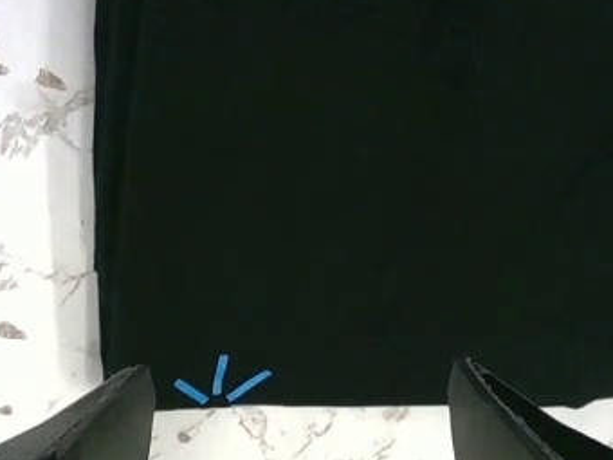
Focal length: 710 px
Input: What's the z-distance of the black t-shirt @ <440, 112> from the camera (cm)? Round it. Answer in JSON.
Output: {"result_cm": 26}
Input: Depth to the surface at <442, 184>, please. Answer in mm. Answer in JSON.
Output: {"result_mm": 271}
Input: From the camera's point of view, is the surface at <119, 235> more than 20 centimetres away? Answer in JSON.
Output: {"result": true}
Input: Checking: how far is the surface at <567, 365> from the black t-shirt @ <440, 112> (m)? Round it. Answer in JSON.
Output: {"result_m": 0.14}
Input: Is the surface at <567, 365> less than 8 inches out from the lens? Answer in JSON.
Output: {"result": false}
